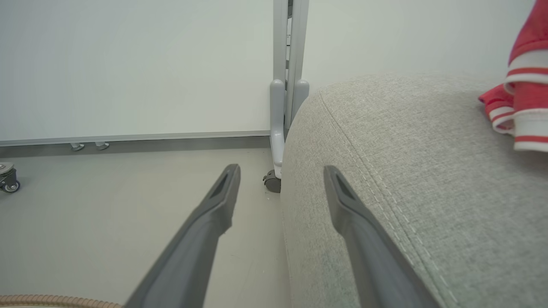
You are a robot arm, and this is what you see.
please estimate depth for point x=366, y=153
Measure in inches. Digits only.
6.3
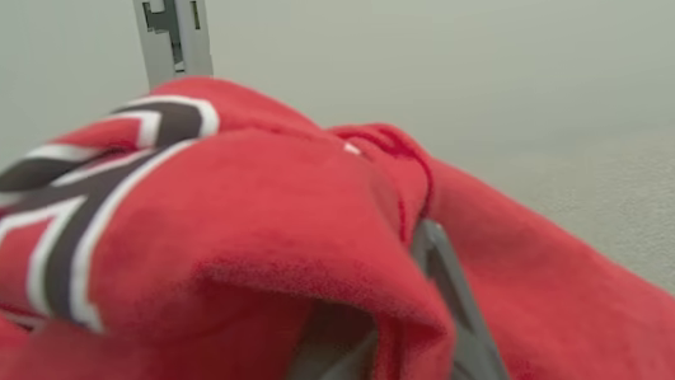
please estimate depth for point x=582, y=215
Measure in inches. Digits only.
19.4
